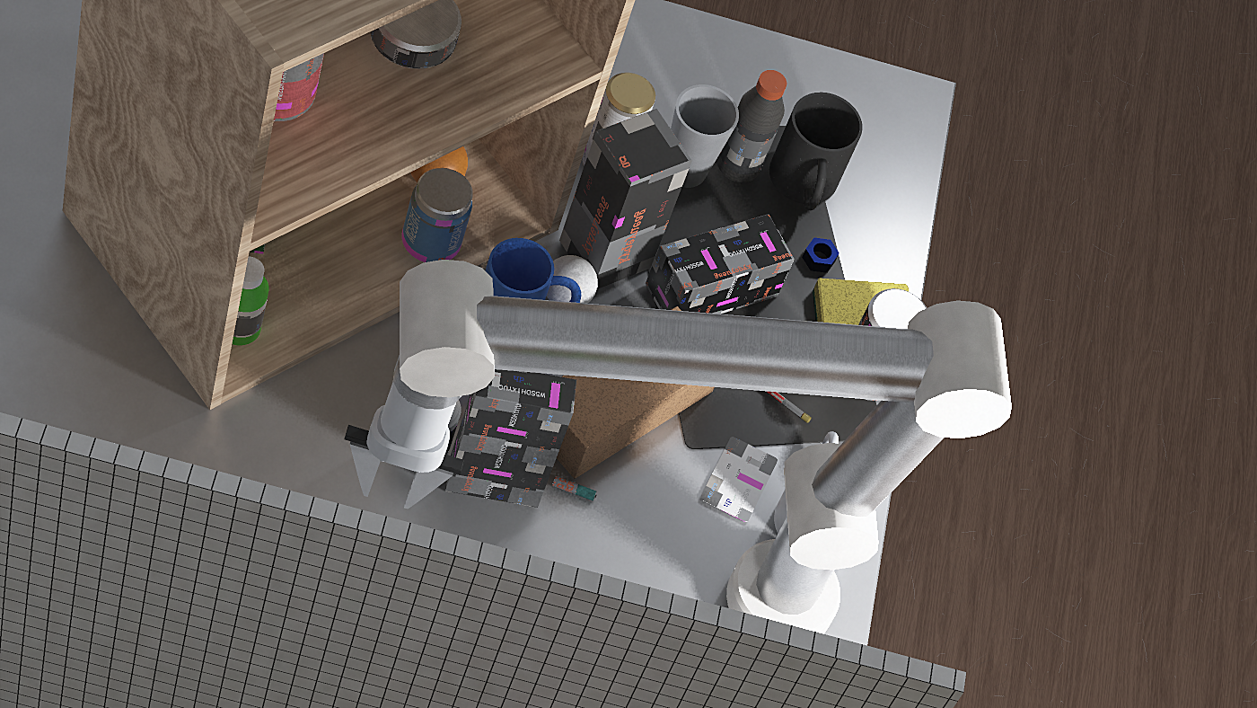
distance from camera to the mug at pixel (815, 148), in m? Use a full sentence. Along the camera's viewing axis, the mug at pixel (815, 148) is 3.23 metres out.
Could you work out the distance between the bottle at pixel (754, 128) and the battery at pixel (574, 488), in m? Use a full sentence. distance from the bottle at pixel (754, 128) to the battery at pixel (574, 488) is roughly 0.45 metres
What's the camera depth reading for the box at pixel (721, 268), in m? Use a full sentence. The distance from the camera to the box at pixel (721, 268) comes out to 3.15 metres.
